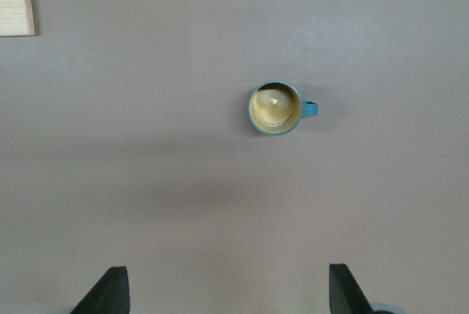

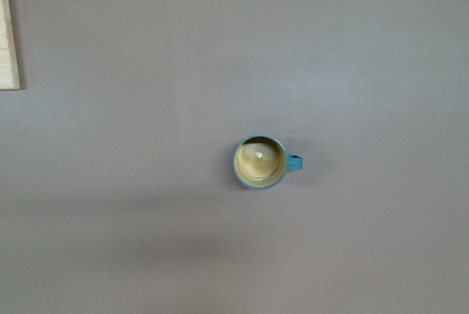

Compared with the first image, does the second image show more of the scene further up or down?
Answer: up
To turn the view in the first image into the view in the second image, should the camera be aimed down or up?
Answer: up
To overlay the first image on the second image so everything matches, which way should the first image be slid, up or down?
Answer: down
